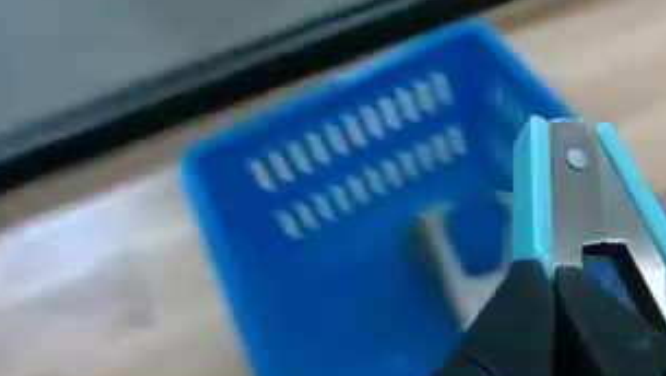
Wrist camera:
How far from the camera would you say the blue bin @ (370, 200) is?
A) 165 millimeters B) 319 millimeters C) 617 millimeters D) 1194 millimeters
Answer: B)
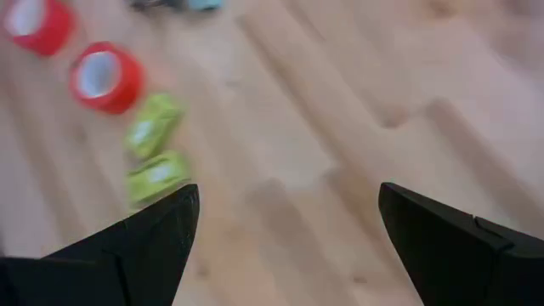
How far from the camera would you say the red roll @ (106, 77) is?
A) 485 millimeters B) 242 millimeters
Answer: B)
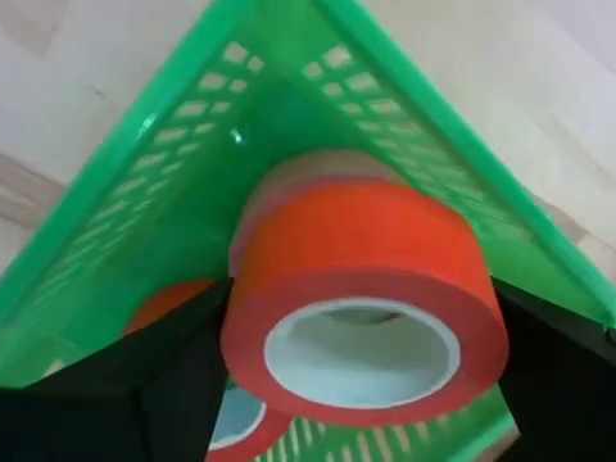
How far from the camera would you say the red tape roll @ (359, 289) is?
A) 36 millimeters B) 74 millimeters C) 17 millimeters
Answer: B)
